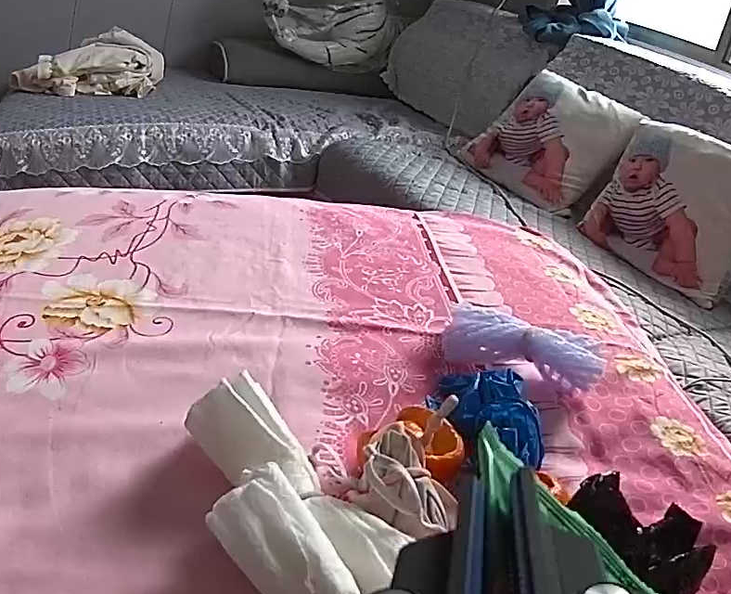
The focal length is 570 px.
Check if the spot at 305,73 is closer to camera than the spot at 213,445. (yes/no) no
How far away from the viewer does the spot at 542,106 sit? 1.43 metres
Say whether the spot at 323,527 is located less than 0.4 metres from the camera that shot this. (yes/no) yes
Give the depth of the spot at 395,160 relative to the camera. 1.38 metres
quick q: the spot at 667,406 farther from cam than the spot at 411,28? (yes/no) no
